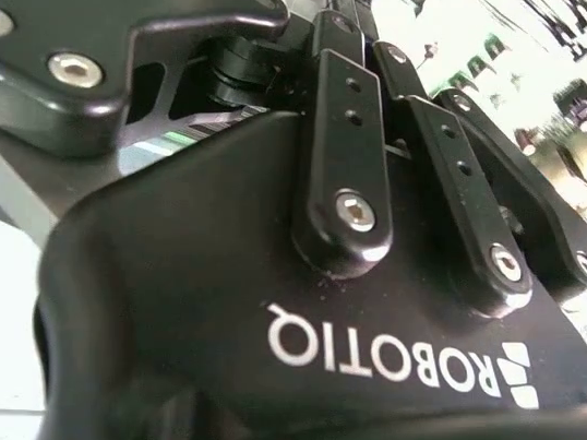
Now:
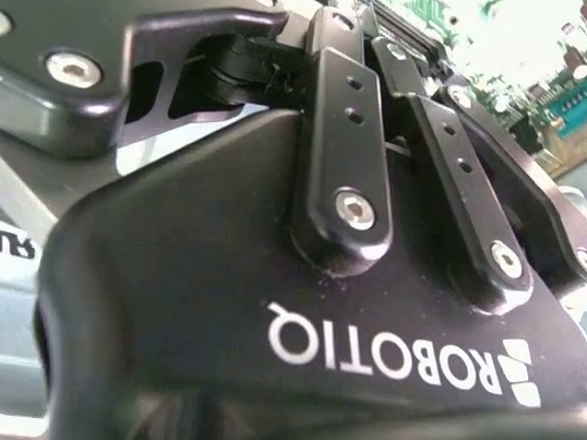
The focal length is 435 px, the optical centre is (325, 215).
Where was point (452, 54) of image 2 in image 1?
hidden
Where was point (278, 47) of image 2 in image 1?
moved
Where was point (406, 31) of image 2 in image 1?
hidden
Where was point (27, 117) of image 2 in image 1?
moved
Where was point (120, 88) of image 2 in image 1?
on the gripper
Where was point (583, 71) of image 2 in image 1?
hidden
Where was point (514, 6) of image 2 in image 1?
hidden
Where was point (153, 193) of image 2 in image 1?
on the gripper
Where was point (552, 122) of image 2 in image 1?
hidden
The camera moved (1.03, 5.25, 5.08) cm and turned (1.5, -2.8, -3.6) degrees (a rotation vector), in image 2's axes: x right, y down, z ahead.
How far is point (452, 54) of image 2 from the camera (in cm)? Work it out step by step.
Match in image 1: hidden, so can't triangulate
Estimated depth ≈ 18.7 cm
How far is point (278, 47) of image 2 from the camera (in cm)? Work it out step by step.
Match in image 1: it moved, so can't triangulate
Estimated depth ≈ 13.1 cm
